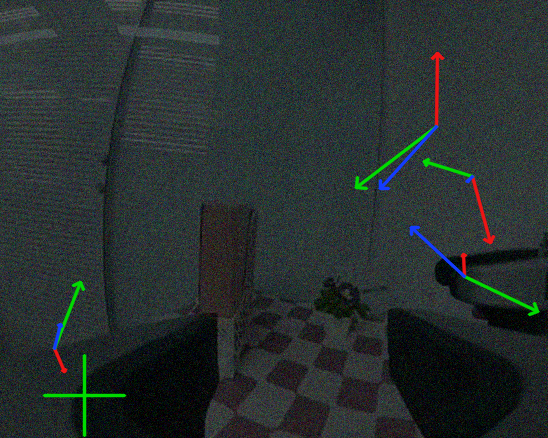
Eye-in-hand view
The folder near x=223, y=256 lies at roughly 0.40 metres from the camera.
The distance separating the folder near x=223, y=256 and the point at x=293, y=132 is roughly 0.65 metres.
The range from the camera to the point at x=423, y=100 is 0.95 metres.
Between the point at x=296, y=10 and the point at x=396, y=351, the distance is 1.22 metres.
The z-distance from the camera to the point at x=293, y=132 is 0.89 metres.
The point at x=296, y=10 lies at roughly 0.83 metres from the camera.
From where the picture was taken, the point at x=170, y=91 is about 0.80 metres away.
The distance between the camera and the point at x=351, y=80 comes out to 0.90 metres.
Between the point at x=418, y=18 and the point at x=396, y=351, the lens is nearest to the point at x=396, y=351.
